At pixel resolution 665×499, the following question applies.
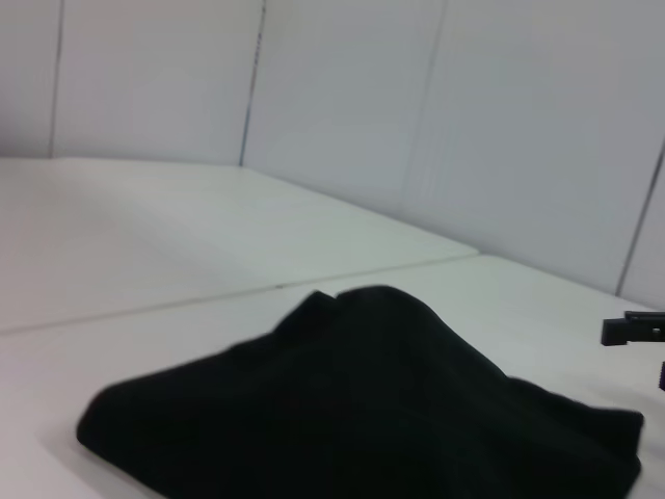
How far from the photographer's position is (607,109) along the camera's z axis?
85.9 centimetres

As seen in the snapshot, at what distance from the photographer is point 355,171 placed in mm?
1103

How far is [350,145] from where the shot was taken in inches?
43.30

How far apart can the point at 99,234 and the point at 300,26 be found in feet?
2.016

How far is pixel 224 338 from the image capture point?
0.491 metres

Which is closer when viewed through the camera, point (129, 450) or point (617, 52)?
point (129, 450)

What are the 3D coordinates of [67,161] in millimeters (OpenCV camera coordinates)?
(-390, -138, 964)

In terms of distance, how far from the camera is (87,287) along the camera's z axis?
1.746ft

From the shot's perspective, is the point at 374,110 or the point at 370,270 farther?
the point at 374,110

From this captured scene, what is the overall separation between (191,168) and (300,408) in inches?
32.39

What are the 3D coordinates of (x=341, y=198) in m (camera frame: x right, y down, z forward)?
(0.029, -0.098, 1.126)

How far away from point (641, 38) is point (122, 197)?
0.703 m

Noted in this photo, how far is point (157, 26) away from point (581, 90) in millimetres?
658

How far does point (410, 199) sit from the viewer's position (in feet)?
3.443

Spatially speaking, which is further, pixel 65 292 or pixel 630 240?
pixel 630 240

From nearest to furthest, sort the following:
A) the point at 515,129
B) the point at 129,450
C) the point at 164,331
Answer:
the point at 129,450, the point at 164,331, the point at 515,129

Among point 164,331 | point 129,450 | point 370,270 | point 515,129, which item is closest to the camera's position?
point 129,450

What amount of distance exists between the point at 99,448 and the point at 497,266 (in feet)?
2.234

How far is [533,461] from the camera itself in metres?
0.362

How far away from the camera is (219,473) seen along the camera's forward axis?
323 mm

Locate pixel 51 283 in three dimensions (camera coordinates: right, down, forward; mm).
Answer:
(-226, 25, 526)

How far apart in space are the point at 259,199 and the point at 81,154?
29.7cm

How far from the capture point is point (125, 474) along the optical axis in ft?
1.046
